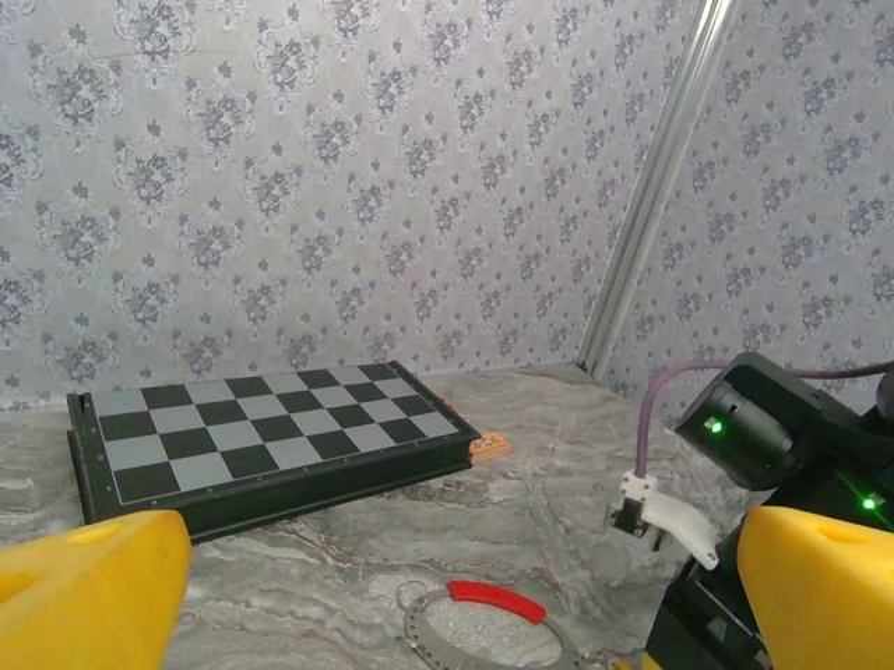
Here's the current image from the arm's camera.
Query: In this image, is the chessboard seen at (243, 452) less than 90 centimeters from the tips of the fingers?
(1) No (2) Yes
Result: (2) Yes
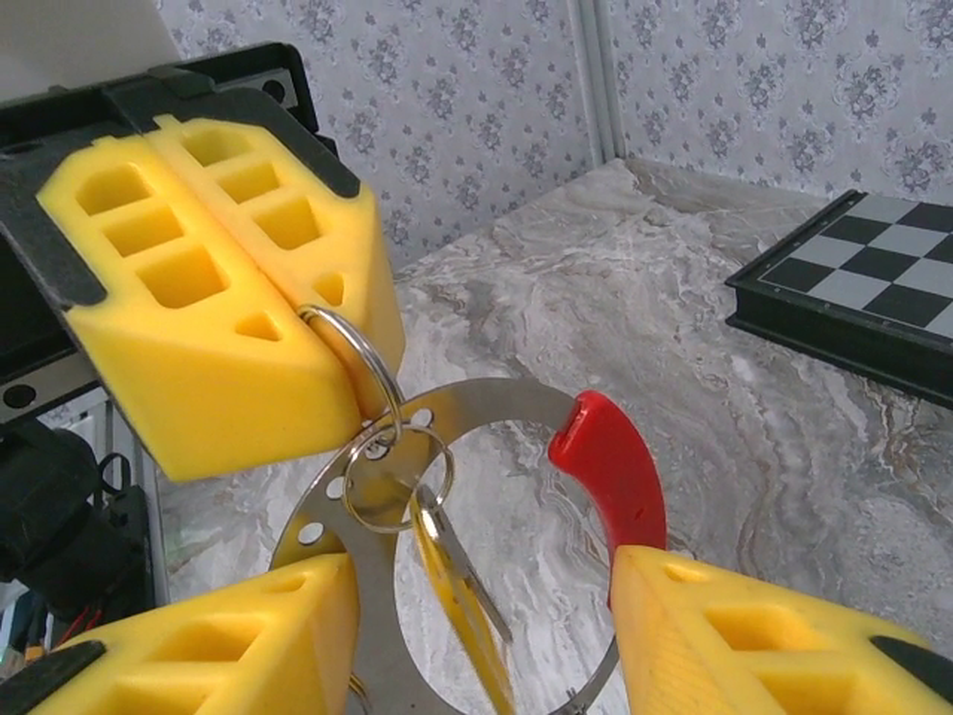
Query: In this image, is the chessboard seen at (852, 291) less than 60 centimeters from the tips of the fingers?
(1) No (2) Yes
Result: (2) Yes
